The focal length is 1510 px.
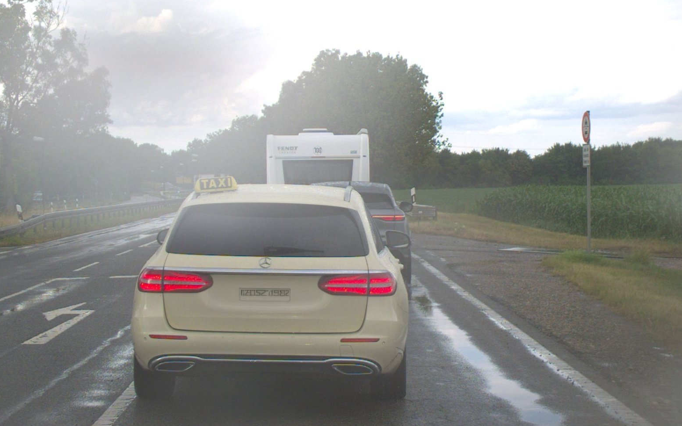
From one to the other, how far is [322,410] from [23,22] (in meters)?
62.5

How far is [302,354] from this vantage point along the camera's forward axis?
9.11 m

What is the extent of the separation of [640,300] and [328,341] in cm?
1093

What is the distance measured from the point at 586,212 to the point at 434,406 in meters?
47.5

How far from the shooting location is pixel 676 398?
11195 mm

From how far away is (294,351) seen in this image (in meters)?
9.07

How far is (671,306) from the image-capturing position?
62.5 feet

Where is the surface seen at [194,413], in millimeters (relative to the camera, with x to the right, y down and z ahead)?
(-922, 1249, 9455)

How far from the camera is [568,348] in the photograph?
13676mm

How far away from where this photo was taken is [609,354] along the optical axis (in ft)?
46.3

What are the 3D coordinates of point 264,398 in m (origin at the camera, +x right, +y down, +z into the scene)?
(-0.46, 1.12, 9.14)

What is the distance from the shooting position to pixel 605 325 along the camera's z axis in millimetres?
16889

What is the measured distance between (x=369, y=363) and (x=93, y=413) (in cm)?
196

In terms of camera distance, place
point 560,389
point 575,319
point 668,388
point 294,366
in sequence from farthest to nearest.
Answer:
point 575,319, point 668,388, point 560,389, point 294,366

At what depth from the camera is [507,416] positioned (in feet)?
32.4

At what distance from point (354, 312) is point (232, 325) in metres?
0.75

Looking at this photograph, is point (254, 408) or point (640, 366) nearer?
point (254, 408)

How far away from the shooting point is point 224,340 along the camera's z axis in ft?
30.0

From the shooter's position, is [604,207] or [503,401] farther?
[604,207]

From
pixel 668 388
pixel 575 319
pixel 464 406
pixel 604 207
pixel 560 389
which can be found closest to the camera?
pixel 464 406

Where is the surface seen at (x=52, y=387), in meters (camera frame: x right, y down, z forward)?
(-2.12, 1.28, 11.08)

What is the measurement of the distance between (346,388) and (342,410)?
1.77 feet

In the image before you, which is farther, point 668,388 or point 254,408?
point 668,388
